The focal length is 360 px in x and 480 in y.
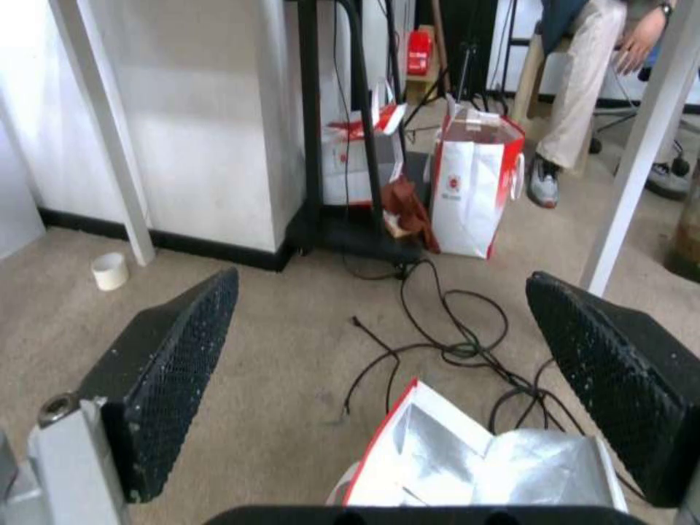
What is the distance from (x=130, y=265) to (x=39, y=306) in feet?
0.757

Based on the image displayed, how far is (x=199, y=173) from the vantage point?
101.8 centimetres

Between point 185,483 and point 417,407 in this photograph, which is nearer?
point 417,407

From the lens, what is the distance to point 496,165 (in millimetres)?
1042

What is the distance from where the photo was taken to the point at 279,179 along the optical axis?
1.033 metres

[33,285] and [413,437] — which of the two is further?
[33,285]

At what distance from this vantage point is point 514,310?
38.50 inches

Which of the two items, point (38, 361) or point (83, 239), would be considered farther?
point (83, 239)

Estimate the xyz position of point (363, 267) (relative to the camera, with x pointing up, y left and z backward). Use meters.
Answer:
(-0.010, -0.043, -1.097)

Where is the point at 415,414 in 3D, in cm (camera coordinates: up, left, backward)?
(-13.2, -7.6, -41.1)

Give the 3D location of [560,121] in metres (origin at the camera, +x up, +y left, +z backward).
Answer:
(0.410, -0.815, -1.358)

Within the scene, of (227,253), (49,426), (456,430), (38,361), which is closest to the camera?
(49,426)

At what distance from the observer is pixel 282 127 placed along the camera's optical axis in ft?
3.301

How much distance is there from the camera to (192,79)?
905mm

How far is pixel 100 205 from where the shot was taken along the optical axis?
117.1cm

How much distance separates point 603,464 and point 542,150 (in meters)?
1.294

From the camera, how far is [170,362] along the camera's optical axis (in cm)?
7.9

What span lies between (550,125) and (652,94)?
90.8 cm

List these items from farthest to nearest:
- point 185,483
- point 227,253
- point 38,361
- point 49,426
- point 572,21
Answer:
point 572,21
point 227,253
point 38,361
point 185,483
point 49,426

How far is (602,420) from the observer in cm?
8.8

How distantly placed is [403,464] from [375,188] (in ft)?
2.233

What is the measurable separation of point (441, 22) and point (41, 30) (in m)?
2.260

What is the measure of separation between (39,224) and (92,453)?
5.119 feet
